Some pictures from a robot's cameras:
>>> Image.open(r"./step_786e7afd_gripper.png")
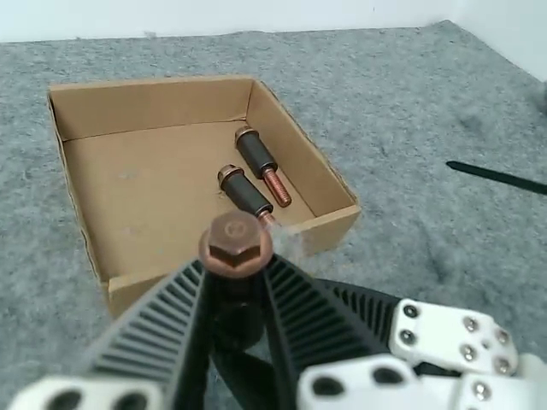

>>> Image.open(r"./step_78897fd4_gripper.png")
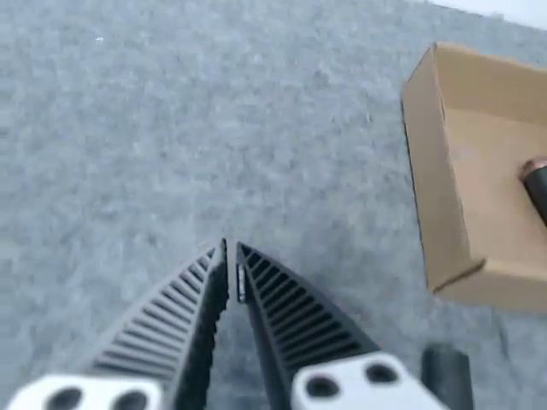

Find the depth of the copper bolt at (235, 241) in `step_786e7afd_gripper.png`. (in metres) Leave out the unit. 0.104
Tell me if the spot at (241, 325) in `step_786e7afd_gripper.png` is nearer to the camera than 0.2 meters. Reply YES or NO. YES.
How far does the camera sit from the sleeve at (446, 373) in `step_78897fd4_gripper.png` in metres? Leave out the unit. 0.157
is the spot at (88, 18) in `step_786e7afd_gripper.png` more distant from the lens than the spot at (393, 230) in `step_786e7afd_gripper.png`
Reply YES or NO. YES.
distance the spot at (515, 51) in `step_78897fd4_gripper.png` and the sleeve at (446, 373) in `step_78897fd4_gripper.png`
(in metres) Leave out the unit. 0.310
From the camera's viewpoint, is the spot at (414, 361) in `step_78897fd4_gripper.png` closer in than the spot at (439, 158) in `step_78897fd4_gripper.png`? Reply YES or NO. YES.
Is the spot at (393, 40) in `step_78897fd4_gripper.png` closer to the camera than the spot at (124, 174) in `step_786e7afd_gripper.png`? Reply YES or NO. NO.
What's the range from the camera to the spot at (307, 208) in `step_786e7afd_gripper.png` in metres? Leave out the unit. 0.284
